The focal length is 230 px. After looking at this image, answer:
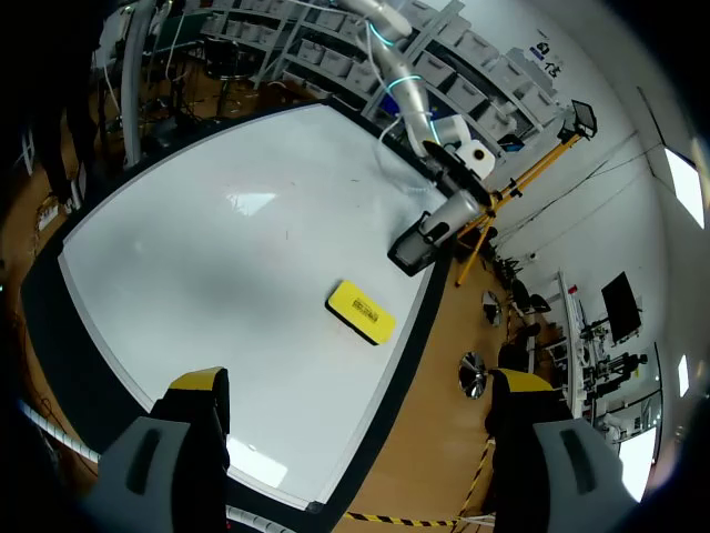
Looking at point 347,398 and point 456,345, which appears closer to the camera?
point 347,398

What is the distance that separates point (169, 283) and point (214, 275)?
7.2 centimetres

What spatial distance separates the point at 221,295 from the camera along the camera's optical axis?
0.910ft

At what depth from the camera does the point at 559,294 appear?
71.69 inches

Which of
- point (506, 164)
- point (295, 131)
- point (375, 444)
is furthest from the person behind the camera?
point (506, 164)

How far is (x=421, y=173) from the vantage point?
73.8 centimetres

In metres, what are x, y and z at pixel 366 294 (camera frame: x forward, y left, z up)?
(0.400, -0.010, -0.039)

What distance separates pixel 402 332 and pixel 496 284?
2407 millimetres

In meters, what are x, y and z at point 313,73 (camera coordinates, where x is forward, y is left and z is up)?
(1.625, 0.459, 1.914)

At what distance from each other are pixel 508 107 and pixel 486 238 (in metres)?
1.253

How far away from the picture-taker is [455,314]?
1.720m

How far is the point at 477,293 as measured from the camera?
2.025m

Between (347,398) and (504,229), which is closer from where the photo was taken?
(347,398)

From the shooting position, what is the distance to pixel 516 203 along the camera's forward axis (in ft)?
6.713

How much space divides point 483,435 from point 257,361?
1904 millimetres

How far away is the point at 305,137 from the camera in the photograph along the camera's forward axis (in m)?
0.524

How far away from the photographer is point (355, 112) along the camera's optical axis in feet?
2.373

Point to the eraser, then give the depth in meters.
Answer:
(361,312), 0.348 meters
